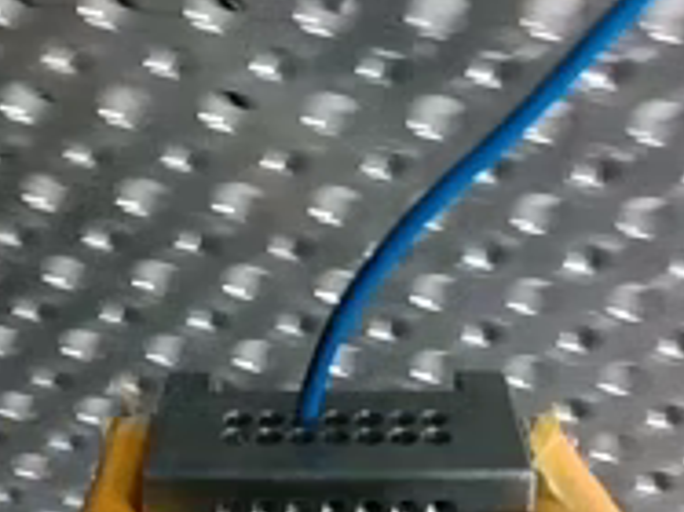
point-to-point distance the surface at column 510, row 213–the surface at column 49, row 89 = 9.3 cm
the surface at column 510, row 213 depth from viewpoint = 21.7 cm
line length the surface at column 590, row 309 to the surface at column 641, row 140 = 3.9 cm
